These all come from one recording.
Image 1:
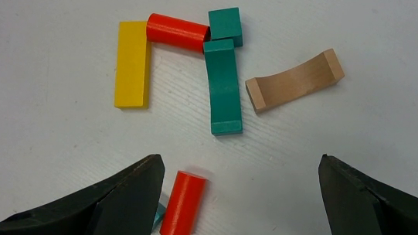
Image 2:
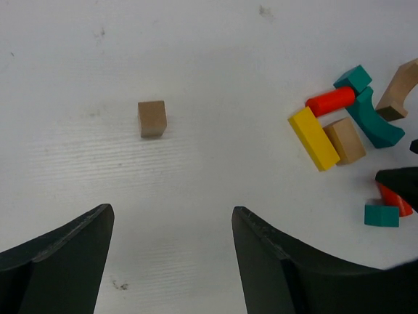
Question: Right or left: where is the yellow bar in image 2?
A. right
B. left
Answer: A. right

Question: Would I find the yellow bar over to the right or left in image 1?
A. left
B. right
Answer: A. left

